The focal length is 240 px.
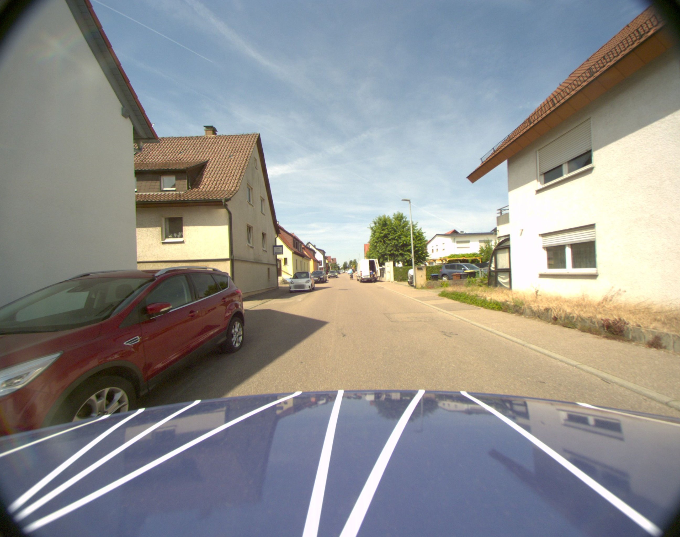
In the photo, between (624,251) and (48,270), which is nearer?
(48,270)

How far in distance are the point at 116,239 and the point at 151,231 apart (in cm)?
702

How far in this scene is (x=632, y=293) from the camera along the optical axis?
520 centimetres

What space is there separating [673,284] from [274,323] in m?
9.25

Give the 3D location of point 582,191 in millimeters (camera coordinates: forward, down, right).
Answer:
(6217, -2085, 6277)

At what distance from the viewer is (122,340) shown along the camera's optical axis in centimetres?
245

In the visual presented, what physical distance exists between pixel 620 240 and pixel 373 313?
6.62 metres

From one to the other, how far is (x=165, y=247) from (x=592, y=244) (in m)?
16.4

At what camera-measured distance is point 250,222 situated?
15171 mm

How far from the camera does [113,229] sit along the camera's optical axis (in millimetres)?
6092

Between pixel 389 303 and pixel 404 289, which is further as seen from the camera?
pixel 404 289

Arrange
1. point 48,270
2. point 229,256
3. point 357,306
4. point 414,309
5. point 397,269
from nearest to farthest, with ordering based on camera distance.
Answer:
point 48,270
point 414,309
point 357,306
point 229,256
point 397,269

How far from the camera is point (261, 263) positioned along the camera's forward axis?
16999 mm

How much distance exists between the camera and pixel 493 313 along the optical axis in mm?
7813

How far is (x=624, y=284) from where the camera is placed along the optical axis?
17.6ft

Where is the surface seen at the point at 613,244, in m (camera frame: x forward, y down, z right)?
(5.56, -0.62, 6.34)

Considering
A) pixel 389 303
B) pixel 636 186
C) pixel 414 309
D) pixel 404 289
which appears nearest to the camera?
pixel 636 186

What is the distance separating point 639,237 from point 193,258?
15.4 meters

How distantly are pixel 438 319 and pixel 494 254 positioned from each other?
539 cm

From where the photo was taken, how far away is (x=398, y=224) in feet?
96.4

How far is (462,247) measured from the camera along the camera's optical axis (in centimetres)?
4265

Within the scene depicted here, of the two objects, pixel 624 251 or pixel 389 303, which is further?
pixel 389 303

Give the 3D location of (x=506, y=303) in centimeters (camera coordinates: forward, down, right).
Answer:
(767, 104, 530)
